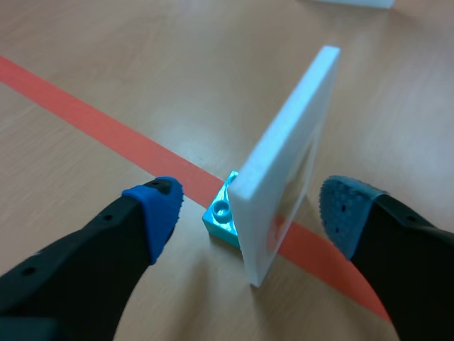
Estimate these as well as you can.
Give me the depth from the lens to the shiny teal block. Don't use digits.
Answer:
Five inches
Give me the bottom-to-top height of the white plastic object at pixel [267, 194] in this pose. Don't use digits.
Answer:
Four inches
